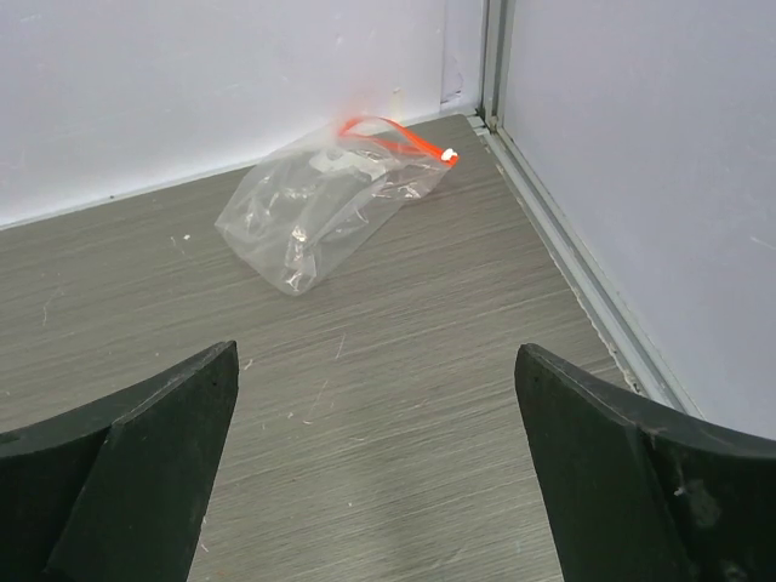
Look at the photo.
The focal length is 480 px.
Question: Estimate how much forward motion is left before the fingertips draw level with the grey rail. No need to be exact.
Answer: 10 inches along the approach axis.

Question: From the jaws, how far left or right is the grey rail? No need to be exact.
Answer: Around 8 inches right.

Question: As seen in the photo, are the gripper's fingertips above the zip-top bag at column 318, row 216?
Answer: No.

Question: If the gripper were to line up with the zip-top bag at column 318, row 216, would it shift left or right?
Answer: Left.

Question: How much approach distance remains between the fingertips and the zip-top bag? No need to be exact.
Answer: Around 14 inches forward.

